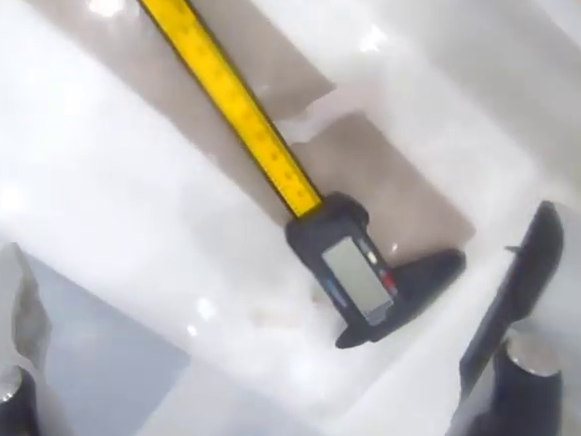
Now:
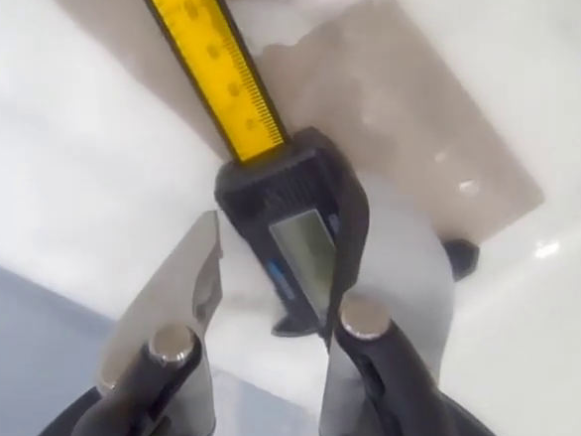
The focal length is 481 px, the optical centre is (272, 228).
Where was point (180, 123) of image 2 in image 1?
[239, 192]
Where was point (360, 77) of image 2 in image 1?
[348, 159]
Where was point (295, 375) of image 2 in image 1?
[319, 390]
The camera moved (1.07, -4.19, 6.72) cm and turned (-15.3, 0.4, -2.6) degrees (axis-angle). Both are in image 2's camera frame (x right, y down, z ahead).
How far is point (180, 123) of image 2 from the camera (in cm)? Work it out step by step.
Same point in image 1: (239, 192)
Lens distortion: small
Without the rotation = (239, 192) rotated by (15.3, -0.4, 2.6) degrees = (238, 55)
Parallax in y = 55 - 123 = -68 px
Pixels from centre = 55 - 228 = -173 px
Depth = (focal length * move down - pixels from centre * move ahead) / parallax = (481 * (-4.19) - (-173) * 6.72) / (-68) = (-2015.39 - (-1162.56)) / (-68) = -852.83 / (-68) = 12.5 cm
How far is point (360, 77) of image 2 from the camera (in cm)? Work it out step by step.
Same point in image 1: (348, 159)
Lens distortion: small
Without the rotation = (348, 159) rotated by (15.3, -0.4, 2.6) degrees = (357, 23)
Parallax in y = 23 - 77 = -54 px
Pixels from centre = 23 - 228 = -205 px
Depth = (focal length * move down - pixels from centre * move ahead) / parallax = (481 * (-4.19) - (-205) * 6.72) / (-54) = (-2015.39 - (-1377.6)) / (-54) = -637.79 / (-54) = 11.8 cm
